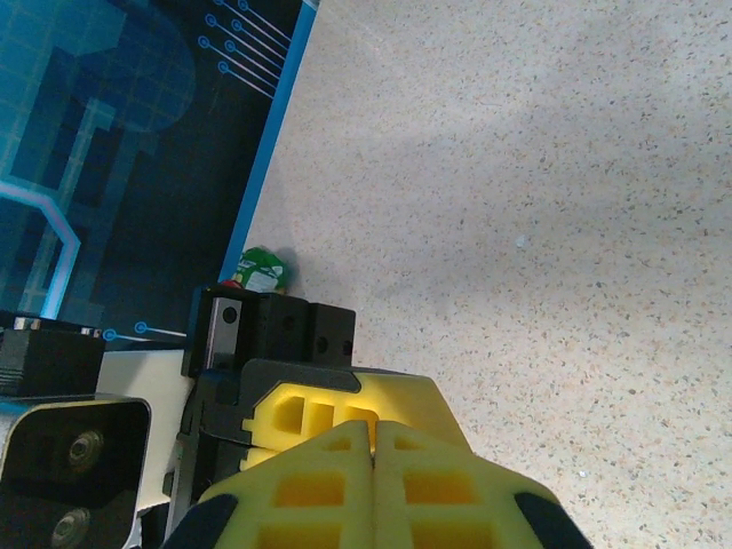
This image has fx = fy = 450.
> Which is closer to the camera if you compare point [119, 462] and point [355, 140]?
Point [119, 462].
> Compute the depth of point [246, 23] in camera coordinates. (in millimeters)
727 millimetres.
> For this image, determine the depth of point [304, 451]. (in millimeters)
77 millimetres.
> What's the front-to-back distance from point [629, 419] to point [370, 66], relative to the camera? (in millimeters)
300 millimetres.
